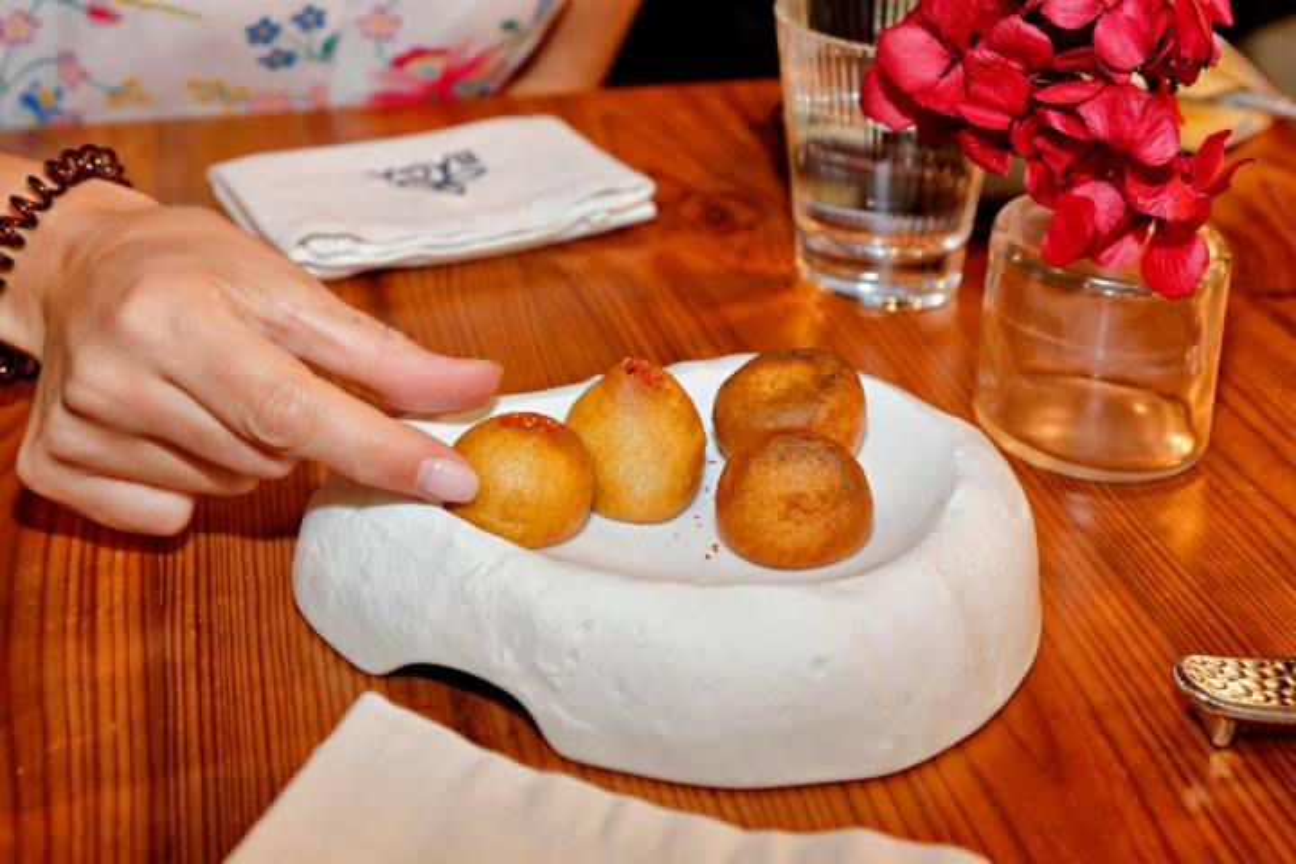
What's nearer the camera in this picture, the fried dough ball located at <639, 441> or the glass vase?
(A) the fried dough ball
(B) the glass vase
Answer: (A)
Checking: how far is the spot at pixel <1140, 209> from my camera right now?
(A) 24.5 inches
(B) 11.3 inches
Answer: (A)
Let me check the distance from the spot at pixel <1181, 38> to the spot at pixel <240, 137>.
(A) 41.3 inches
(B) 26.0 inches
(C) 16.4 inches
Answer: (C)
What distance is the white napkin on table located at <431, 195> from the camera at?
(A) 131.7 inches
(B) 32.5 inches
(C) 82.6 inches
(D) 51.8 inches
Answer: (B)
i need the depth for the white ceramic serving dish
(A) 10.8 inches
(B) 21.6 inches
Answer: (B)
What's the spatial distance between the white napkin on table located at <431, 195> and the fried dough ball located at <639, 441>?
(A) 47.5 inches
(B) 10.3 inches
(C) 22.1 inches
(D) 4.8 inches
Answer: (B)
